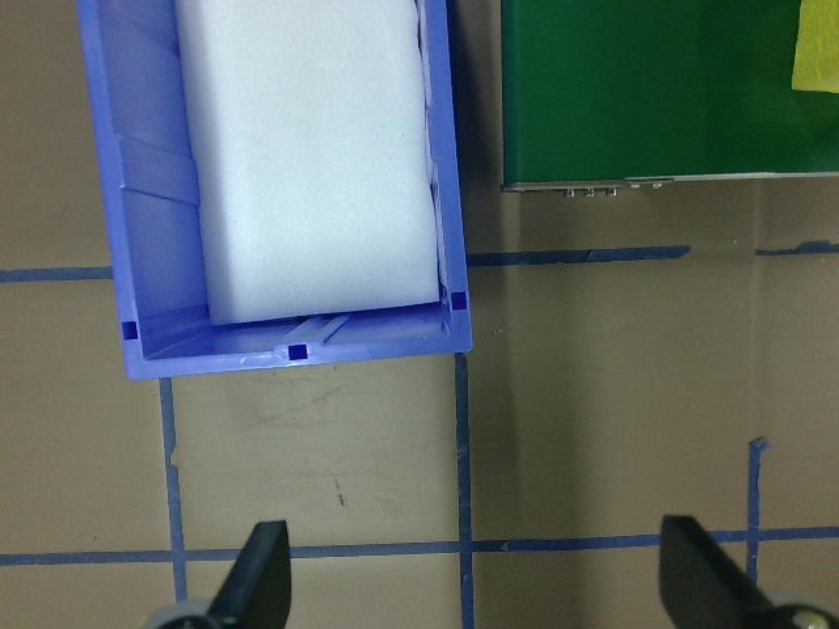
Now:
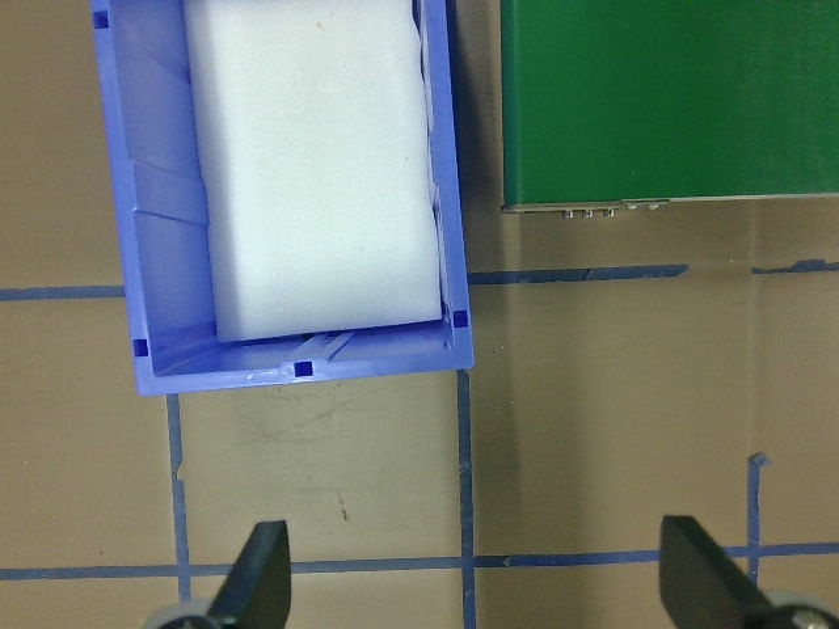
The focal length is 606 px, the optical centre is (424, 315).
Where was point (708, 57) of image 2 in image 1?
[716, 29]
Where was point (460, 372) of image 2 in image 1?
[458, 356]
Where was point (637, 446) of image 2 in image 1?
[637, 430]
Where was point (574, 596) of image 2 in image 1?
[573, 581]
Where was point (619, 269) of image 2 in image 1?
[620, 250]
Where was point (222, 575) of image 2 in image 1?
[219, 563]
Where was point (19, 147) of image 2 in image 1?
[3, 124]
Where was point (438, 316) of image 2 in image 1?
[436, 298]
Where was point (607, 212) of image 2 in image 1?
[609, 191]
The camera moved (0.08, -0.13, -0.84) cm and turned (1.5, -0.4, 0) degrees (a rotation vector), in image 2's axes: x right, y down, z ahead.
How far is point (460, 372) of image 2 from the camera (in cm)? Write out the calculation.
Match in image 1: (458, 356)
Lens distortion: small
Corrected for the turn = (458, 356) rotated by (-1.5, 0.4, 0) degrees = (462, 372)
Shift in x = 462 - 460 = 2 px, too small to triangulate
Depth by eye ≈ 42.1 cm
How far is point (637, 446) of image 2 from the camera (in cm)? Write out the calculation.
Match in image 1: (637, 430)
Lens distortion: small
Corrected for the turn = (637, 430) rotated by (-1.5, 0.4, 0) degrees = (643, 447)
Shift in x = 643 - 637 = 6 px, too small to triangulate
Depth by eye ≈ 42.3 cm
